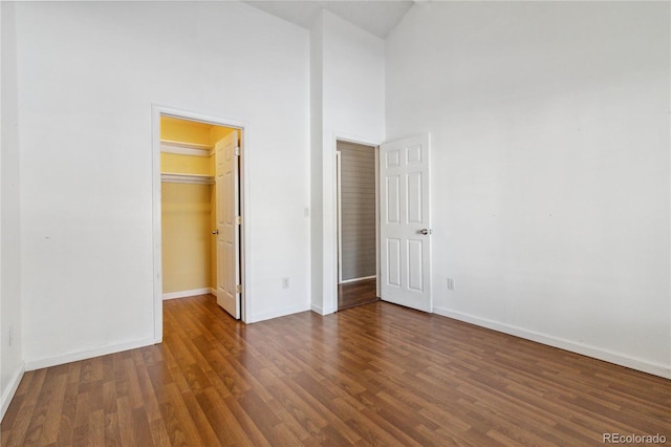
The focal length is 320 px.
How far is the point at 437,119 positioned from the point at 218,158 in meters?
2.76

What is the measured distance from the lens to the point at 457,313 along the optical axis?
3551 millimetres

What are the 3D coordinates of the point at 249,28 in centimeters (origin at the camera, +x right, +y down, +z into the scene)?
(-96, -216, 350)

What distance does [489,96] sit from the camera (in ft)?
10.6

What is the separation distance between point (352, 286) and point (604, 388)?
11.4 ft

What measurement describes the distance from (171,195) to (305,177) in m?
1.98

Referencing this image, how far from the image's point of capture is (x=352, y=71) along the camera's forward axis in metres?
4.07

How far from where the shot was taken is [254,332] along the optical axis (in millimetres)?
3227

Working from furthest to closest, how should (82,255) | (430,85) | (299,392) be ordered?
(430,85), (82,255), (299,392)

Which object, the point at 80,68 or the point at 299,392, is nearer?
the point at 299,392

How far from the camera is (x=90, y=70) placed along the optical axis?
2.64 metres

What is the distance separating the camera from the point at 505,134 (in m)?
3.10

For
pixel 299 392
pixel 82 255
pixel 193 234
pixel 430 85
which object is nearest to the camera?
pixel 299 392

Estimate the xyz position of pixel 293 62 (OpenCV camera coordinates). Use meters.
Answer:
(-0.52, -1.97, 3.86)

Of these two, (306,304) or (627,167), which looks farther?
(306,304)

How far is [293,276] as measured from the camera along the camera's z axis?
12.7 ft

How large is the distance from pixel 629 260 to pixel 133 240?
408 centimetres

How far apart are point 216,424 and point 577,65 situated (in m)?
3.74

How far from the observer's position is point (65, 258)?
254 centimetres

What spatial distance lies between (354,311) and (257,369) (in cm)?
172

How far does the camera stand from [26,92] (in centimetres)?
240

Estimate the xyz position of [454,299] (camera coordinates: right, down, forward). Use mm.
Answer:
(1354, 865, 3584)
